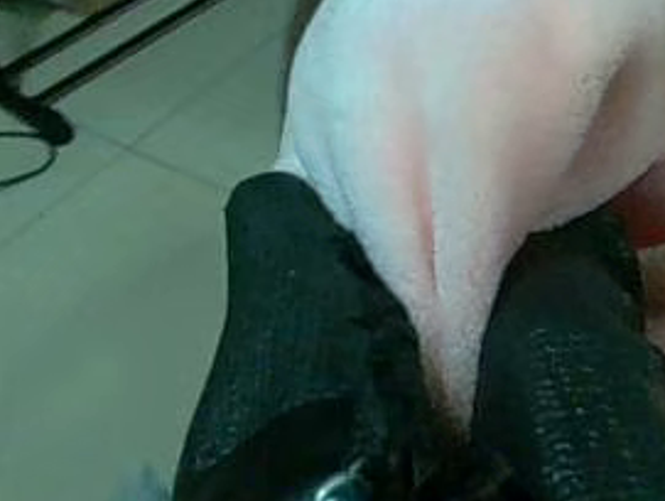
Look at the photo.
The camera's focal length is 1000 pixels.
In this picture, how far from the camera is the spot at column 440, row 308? 6.8 cm
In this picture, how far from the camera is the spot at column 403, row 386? 6.4 cm
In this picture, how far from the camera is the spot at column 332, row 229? 7.2 cm
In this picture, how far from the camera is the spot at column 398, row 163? 7.5 cm
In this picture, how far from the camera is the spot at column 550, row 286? 6.9 cm
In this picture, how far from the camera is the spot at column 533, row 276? 7.0 cm
